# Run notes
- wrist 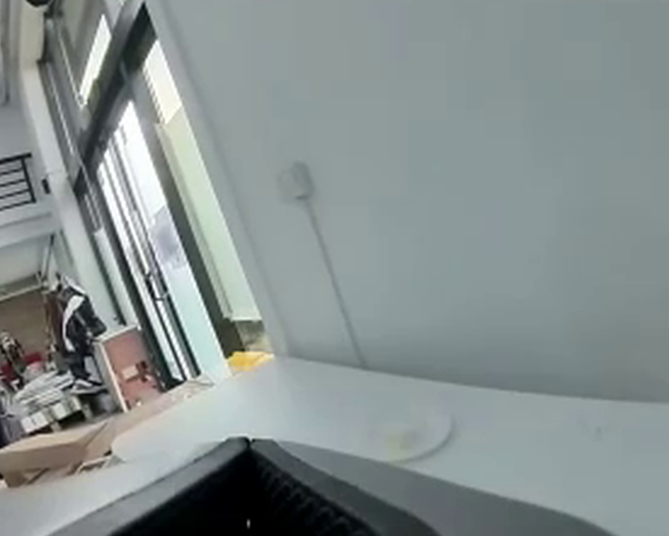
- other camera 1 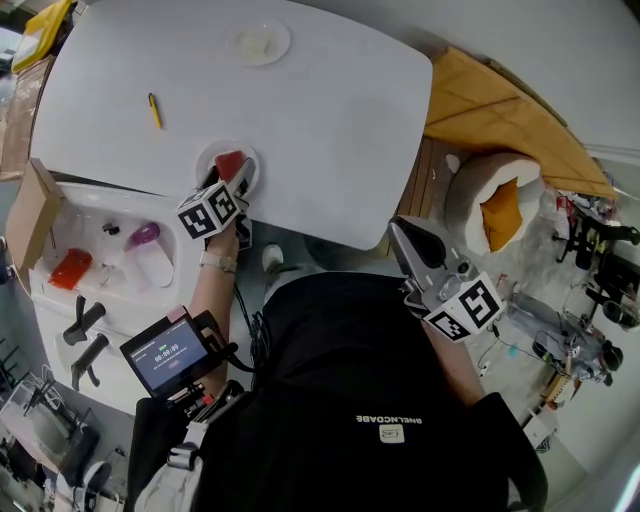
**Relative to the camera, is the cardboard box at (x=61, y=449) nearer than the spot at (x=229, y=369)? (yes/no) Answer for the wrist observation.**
yes

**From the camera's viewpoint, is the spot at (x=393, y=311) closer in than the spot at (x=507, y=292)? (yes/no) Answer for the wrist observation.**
no

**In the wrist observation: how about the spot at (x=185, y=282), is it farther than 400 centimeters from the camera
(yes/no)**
no

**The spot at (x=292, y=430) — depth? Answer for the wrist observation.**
71.7 centimeters

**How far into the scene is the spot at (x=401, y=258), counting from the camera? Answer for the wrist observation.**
83.1 centimeters

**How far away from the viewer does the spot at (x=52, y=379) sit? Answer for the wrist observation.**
305.4 centimeters

